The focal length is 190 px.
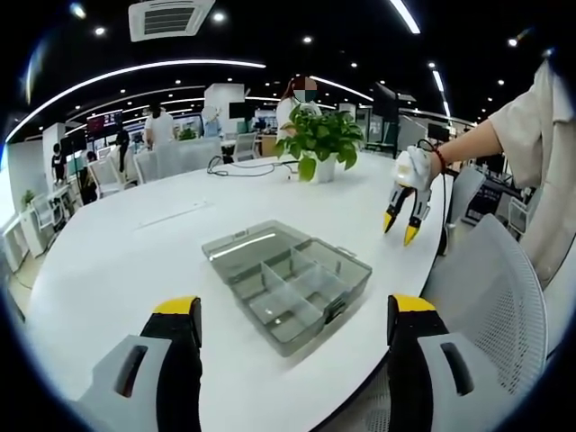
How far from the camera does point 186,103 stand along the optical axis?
4.922 m

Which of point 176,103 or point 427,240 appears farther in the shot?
point 176,103

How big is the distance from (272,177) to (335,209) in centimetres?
40.3

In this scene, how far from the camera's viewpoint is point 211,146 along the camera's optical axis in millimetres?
1136

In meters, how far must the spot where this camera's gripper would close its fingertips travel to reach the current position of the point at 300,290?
0.164

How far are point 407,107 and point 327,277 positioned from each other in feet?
21.247

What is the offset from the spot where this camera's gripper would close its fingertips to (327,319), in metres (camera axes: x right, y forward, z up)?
(0.037, 0.081, -0.065)

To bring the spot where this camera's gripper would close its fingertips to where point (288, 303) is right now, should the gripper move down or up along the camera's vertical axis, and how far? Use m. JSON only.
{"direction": "down", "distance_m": 0.059}

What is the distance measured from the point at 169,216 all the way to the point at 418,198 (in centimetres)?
64.8

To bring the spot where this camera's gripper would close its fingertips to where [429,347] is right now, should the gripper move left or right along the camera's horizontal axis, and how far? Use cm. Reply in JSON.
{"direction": "right", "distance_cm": 5.2}

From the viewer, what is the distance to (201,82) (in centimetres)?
421.1

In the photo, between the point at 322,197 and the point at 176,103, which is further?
the point at 176,103

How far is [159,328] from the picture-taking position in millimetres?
62

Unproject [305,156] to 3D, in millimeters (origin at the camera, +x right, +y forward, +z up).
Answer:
(49, 706, 227)

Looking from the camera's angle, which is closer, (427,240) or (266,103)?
(427,240)

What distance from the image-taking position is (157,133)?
1691 mm

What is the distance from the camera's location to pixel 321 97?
17.237ft

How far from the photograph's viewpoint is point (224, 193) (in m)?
0.656

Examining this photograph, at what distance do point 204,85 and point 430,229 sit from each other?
645.8cm

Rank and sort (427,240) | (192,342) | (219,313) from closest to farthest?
1. (192,342)
2. (219,313)
3. (427,240)

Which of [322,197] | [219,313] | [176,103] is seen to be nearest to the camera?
[219,313]

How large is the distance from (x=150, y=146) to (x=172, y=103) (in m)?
4.806

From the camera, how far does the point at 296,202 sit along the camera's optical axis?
0.584m

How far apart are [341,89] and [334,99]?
1.416 ft

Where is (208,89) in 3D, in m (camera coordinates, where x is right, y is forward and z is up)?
(-2.658, 4.583, 3.954)

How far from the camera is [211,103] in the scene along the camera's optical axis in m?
4.681

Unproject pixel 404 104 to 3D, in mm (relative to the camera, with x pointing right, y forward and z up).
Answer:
(3494, 4437, 3449)
